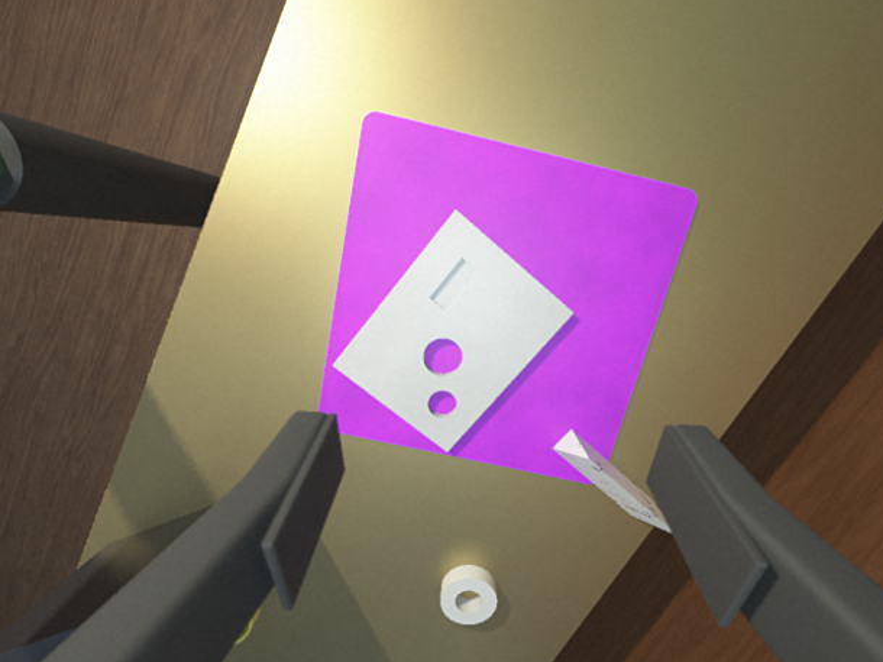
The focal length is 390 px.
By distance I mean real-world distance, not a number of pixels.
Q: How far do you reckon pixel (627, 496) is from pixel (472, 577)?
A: 20.3 cm
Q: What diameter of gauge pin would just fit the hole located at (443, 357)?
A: 4.0 cm
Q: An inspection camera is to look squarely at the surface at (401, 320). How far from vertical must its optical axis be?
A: 0 deg
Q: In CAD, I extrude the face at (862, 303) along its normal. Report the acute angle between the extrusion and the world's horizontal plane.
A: 0 deg
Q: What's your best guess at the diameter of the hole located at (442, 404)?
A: 3.1 cm
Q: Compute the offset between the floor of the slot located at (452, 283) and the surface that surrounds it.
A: 0.4 cm
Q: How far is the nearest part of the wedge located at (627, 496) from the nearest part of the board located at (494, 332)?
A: 8.8 cm
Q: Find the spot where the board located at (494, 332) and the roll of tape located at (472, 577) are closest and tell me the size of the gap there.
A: 15.6 cm
